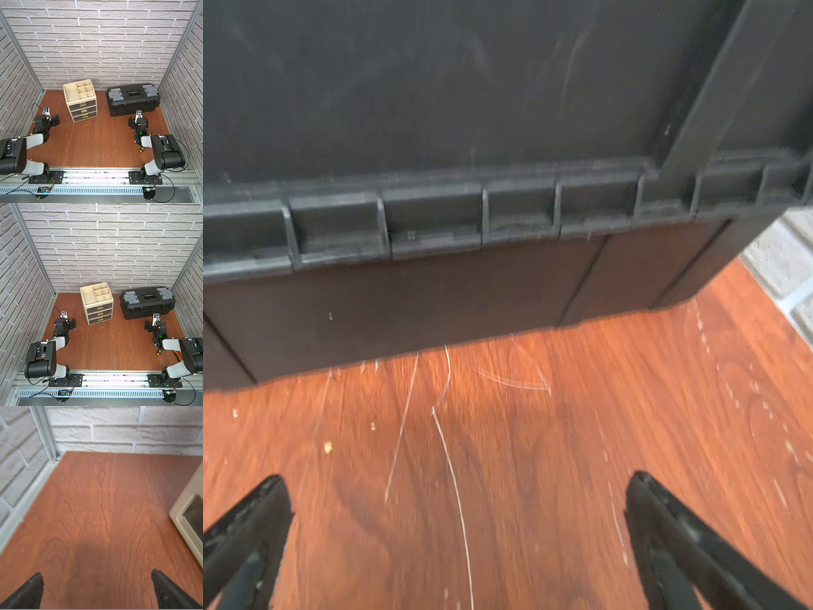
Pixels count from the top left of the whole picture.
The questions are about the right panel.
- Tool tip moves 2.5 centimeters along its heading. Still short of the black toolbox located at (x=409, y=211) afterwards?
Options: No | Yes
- Yes
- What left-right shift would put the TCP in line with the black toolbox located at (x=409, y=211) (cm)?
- left by 1.7 centimeters
